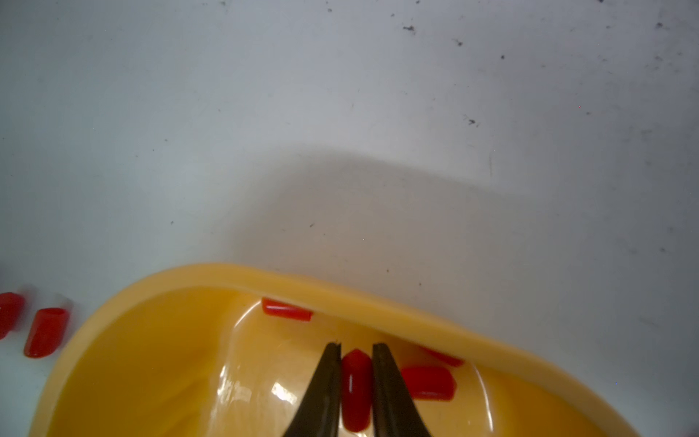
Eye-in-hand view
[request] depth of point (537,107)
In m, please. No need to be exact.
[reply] Around 0.12 m.
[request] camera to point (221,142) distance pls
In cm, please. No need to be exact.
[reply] About 13 cm from the camera.
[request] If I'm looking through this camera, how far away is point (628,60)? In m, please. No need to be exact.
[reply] I'd say 0.12 m.
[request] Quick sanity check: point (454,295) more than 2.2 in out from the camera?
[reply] yes
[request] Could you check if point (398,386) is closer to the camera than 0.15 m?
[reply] yes
